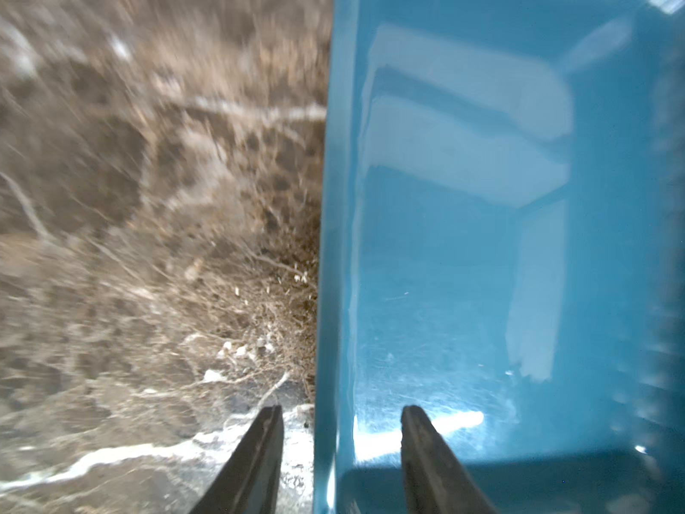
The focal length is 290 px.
> For this image, determine the depth of the surface at (600, 348). Use cm.
18.9 centimetres
> For this image, determine the depth of the surface at (35, 225). Use cm.
14.0 centimetres
> For this image, determine the depth of the surface at (102, 315). Use cm.
14.7 centimetres
> For this image, determine the depth of the surface at (321, 299). Use cm.
15.4 centimetres
> For this image, determine the depth of the surface at (282, 278). Use cm.
16.0 centimetres
> For this image, determine the depth of the surface at (260, 352). Use cm.
16.0 centimetres
> From this vantage point, how far off is the surface at (9, 193)? Use cm.
13.8 centimetres
